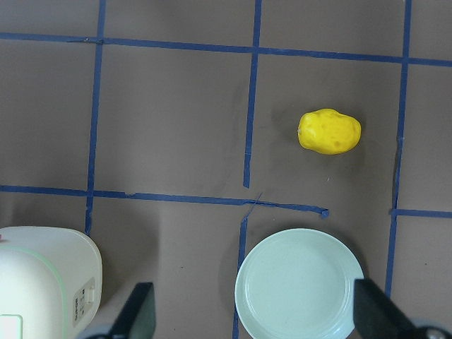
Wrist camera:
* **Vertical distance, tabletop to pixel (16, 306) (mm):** 184
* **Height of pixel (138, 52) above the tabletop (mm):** 0
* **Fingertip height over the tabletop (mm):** 355
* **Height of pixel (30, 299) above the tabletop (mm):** 179
